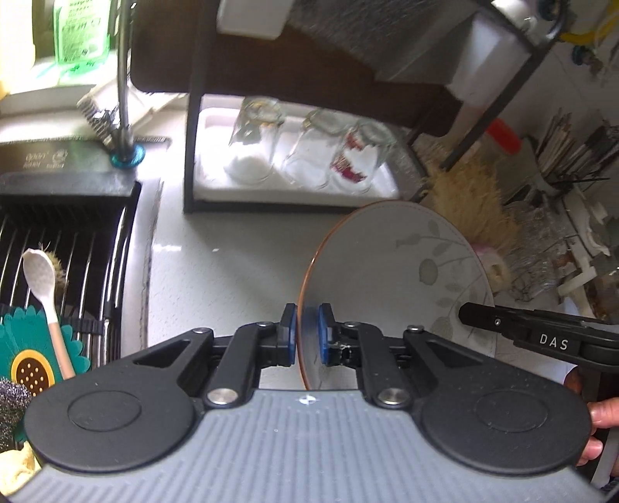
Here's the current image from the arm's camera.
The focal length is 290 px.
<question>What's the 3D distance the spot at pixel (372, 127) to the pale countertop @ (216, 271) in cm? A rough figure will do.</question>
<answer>about 25 cm</answer>
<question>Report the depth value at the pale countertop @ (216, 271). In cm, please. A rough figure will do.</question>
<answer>about 27 cm</answer>
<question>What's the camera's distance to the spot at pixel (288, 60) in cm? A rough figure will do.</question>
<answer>about 23 cm</answer>
